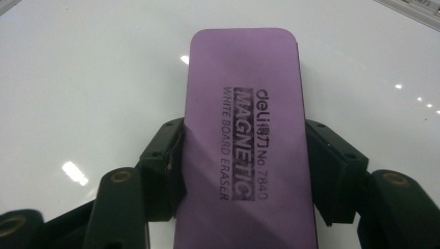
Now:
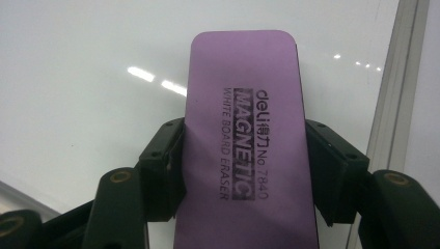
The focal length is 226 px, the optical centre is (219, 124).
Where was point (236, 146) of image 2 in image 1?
moved
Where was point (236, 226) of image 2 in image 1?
moved
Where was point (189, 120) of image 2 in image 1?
moved
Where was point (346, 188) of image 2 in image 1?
on the gripper
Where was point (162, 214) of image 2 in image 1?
on the gripper
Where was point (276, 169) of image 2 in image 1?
moved
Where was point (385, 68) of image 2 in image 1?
out of view
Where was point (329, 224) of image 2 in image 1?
on the gripper
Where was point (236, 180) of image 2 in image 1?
moved
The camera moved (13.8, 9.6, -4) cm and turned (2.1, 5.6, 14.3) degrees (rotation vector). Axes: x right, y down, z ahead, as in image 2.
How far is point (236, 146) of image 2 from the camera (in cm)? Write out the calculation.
In image 1: it moved, so can't triangulate
Estimated depth ~ 7.9 cm
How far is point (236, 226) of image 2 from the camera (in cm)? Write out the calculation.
In image 1: it moved, so can't triangulate
Estimated depth ~ 7.3 cm
